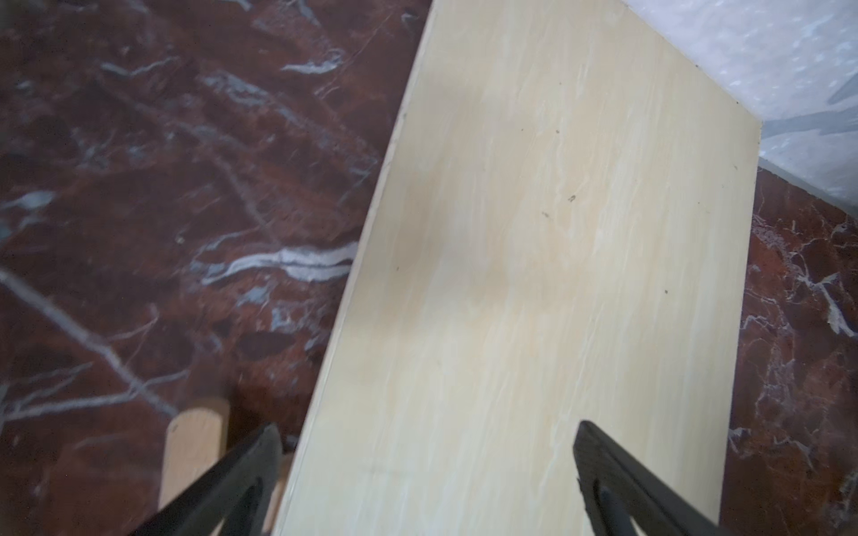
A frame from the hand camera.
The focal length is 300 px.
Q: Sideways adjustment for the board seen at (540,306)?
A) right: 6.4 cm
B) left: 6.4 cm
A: A
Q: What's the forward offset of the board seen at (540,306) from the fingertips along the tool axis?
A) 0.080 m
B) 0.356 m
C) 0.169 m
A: A
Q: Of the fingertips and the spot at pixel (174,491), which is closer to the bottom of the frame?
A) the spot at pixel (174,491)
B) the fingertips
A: A
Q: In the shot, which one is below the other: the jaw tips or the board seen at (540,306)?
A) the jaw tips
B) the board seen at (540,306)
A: A
